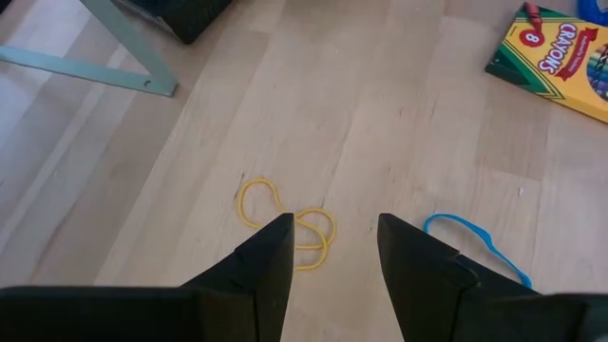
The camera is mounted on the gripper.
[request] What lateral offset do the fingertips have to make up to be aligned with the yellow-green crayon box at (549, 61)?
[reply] Measured left/right from the fingertips, the yellow-green crayon box at (549, 61) sits 0.174 metres to the right.
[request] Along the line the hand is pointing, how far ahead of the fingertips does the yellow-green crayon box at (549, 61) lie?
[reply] Moving straight along its axis, the tool tip reaches the level of the yellow-green crayon box at (549, 61) after 0.151 metres.
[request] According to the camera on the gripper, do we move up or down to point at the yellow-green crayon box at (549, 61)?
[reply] In the wrist camera frame, the gripper points at the yellow-green crayon box at (549, 61) by going up.
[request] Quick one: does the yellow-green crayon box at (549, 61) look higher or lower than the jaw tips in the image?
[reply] The yellow-green crayon box at (549, 61) is higher in the image.
